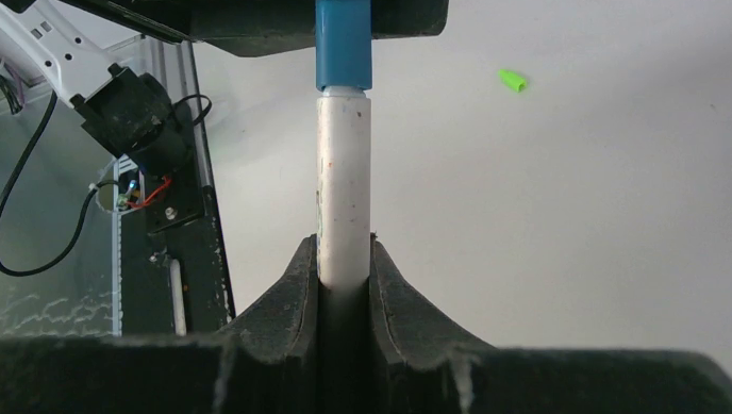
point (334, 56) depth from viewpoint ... 9.6 centimeters
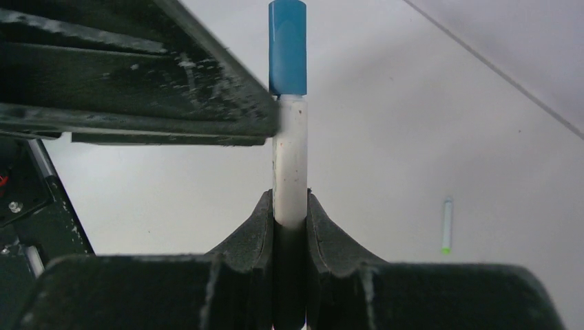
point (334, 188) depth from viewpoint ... 42.7 centimeters
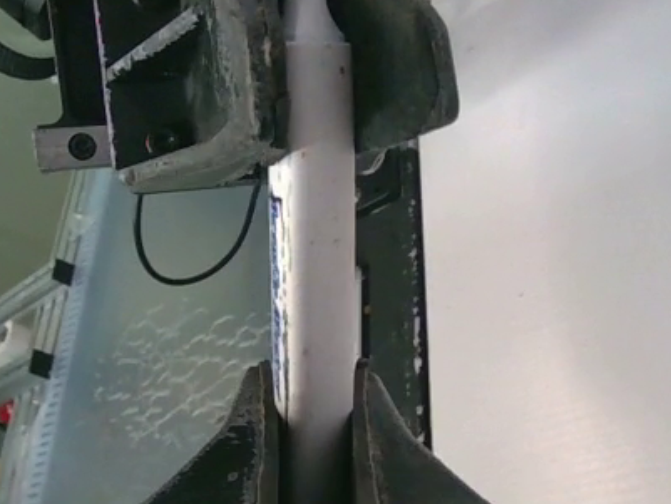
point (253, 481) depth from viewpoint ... 8.5 centimeters
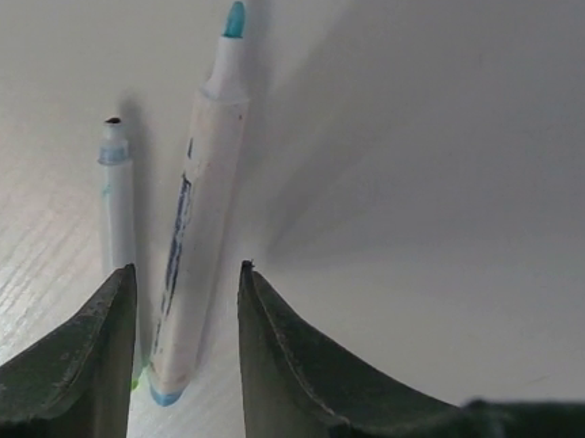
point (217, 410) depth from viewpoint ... 17.9 centimeters
